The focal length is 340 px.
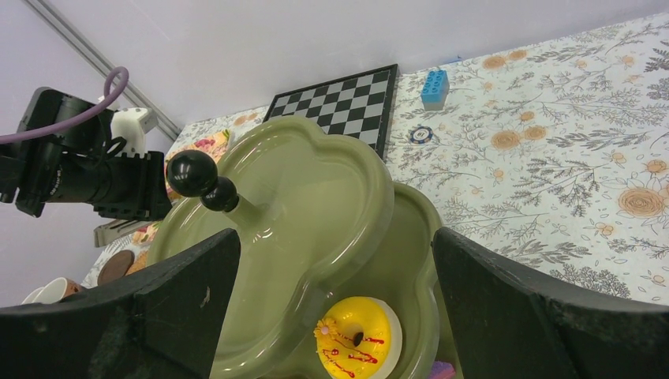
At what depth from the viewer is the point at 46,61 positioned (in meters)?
0.762

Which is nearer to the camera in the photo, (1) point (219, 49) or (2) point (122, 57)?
(1) point (219, 49)

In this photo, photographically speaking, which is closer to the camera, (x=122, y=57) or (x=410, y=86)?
(x=410, y=86)

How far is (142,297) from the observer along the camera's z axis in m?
0.076

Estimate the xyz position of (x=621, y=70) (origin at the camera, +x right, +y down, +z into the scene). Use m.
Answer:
(0.423, -0.183, 0.504)

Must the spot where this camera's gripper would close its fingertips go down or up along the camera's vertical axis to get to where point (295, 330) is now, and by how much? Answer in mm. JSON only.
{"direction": "down", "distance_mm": 56}

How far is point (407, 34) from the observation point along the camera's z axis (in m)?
0.665

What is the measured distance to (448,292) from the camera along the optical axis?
0.423ft

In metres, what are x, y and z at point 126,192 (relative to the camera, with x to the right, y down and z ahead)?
(-0.279, -0.002, 0.448)

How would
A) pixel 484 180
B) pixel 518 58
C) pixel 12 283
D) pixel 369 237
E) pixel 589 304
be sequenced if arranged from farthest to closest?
pixel 12 283, pixel 518 58, pixel 484 180, pixel 369 237, pixel 589 304

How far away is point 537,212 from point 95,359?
0.470 meters

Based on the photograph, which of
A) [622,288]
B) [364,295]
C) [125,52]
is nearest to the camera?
[364,295]

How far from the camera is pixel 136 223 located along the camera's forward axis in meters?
0.492

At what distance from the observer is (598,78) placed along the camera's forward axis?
0.511m

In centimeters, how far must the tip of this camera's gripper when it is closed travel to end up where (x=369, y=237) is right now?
5.1

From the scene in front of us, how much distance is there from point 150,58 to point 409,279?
2.802 ft

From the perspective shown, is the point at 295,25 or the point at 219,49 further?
the point at 219,49

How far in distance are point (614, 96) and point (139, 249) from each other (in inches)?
35.34

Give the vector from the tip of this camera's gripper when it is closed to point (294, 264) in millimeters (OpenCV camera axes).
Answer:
(-27, 26, 67)

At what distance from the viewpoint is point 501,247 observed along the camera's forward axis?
1.376ft

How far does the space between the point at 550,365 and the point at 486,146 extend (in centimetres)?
50.0

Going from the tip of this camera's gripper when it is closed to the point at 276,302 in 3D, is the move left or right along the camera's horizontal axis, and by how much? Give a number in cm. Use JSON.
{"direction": "left", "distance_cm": 3.6}

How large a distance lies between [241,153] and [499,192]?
347mm

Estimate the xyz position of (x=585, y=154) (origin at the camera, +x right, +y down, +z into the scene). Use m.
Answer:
(0.328, -0.052, 0.446)

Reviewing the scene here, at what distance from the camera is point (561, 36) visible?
0.599 m

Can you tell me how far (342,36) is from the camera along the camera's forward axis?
695 millimetres

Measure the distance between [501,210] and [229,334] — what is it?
37.6 cm
